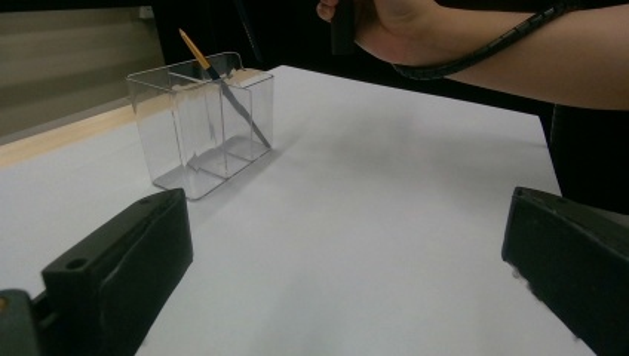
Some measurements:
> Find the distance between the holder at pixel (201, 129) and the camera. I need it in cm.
Roughly 26.4cm from the viewpoint.
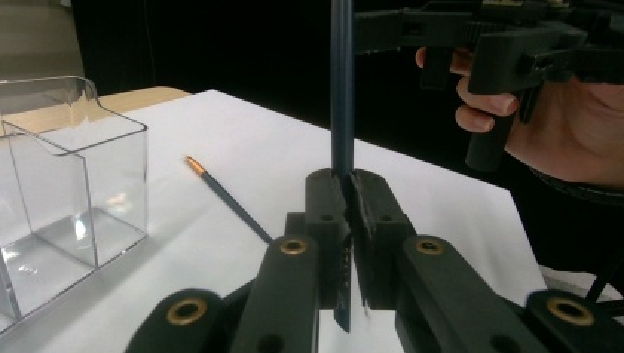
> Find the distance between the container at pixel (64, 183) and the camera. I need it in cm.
Roughly 15.5cm from the viewpoint.
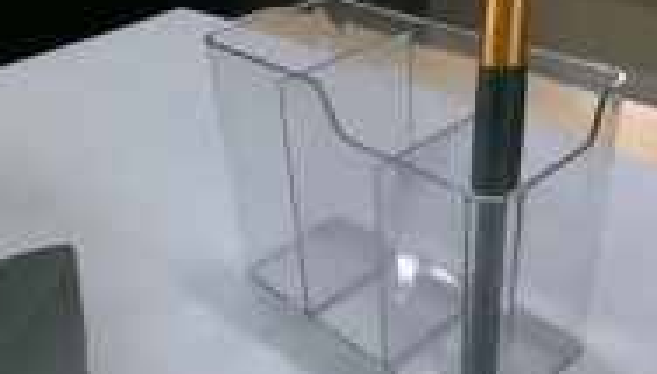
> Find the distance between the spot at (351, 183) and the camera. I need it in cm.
Roughly 22.6cm from the viewpoint.
